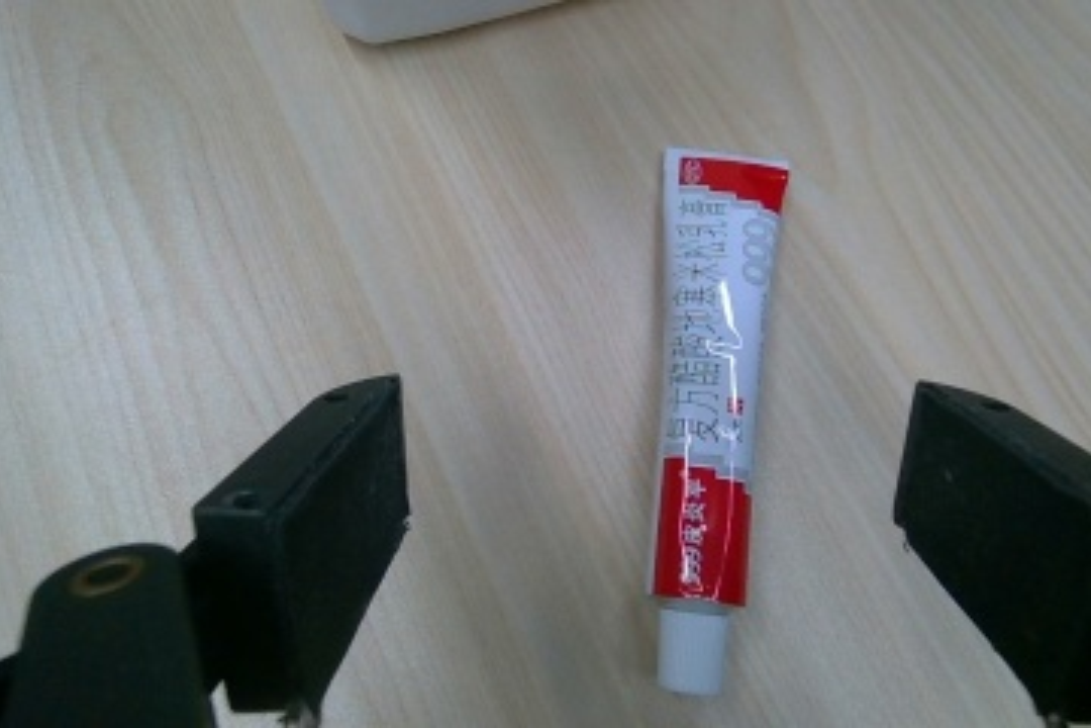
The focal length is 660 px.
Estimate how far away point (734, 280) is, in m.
0.158
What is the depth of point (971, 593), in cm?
8.3
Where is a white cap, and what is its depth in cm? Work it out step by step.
Pixel: (689, 656)
Endpoints: (659, 649), (725, 649)
Span in the image = 725 − 659 = 66 px
True span ≈ 1.4 cm
Distance from the camera = focal length × true span / span in the image = 660 × 1.4 / 66 = 14.0 cm
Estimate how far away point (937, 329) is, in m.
0.185
